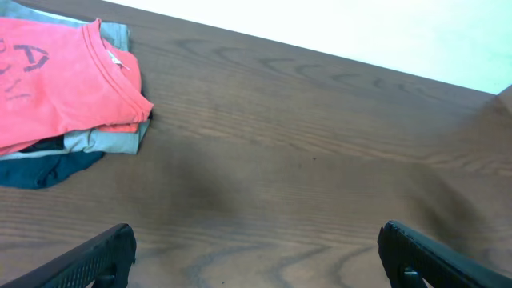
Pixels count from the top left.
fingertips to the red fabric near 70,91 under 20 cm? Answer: no
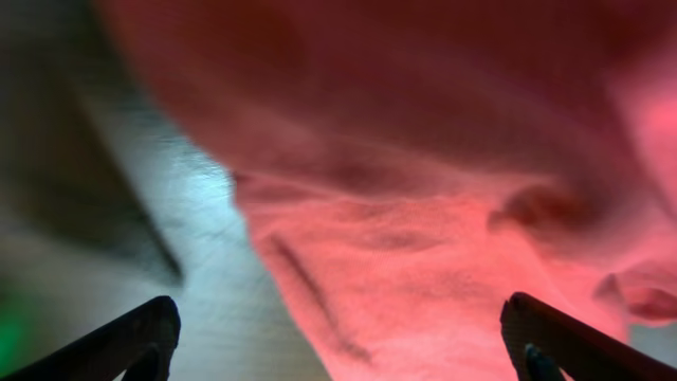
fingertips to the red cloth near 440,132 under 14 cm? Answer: yes
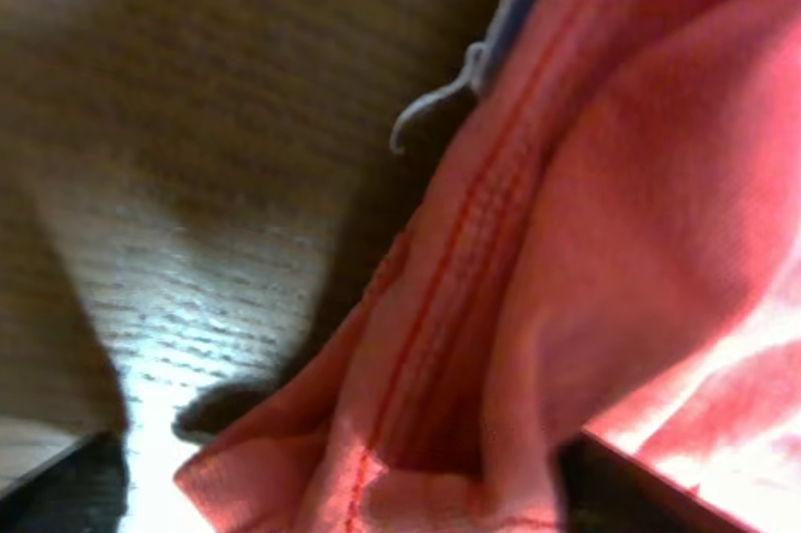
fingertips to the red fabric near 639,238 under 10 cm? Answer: yes
